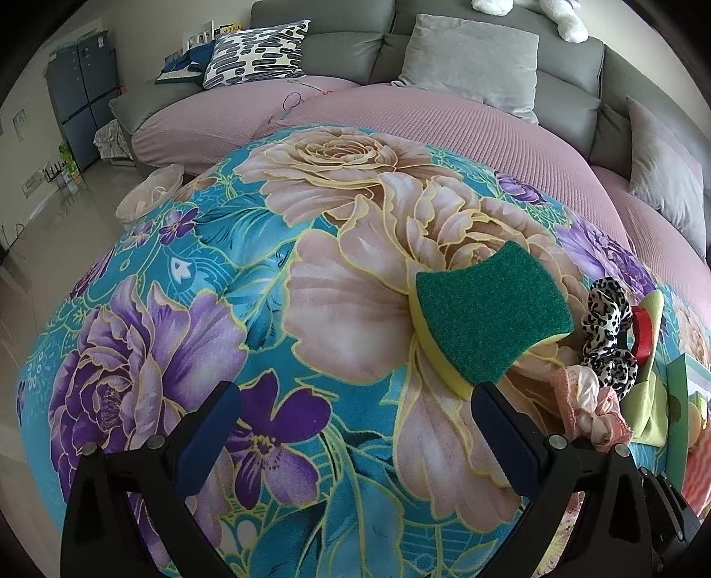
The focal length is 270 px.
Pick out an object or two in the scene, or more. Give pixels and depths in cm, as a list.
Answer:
- floral blanket (310, 289): 17.4 cm

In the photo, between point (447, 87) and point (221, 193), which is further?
point (447, 87)

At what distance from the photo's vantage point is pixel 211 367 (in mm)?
146

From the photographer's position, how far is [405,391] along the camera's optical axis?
14.4 cm

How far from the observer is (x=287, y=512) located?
10.4cm

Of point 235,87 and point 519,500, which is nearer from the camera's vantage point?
point 519,500

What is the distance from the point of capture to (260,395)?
0.138 m

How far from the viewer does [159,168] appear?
2.254 ft

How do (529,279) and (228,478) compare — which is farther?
(529,279)

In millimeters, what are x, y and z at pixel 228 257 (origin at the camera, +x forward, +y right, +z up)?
(190, -95, 37)

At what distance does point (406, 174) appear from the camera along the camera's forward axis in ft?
0.836

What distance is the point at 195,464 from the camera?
6.5cm

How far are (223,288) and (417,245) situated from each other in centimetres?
14.4

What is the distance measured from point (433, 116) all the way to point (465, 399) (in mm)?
481

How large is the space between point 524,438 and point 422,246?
155mm

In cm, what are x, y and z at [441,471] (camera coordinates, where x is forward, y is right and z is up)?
(12.0, 4.6, -8.7)

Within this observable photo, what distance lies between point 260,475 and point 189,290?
0.136 m

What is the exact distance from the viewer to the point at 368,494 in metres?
0.114
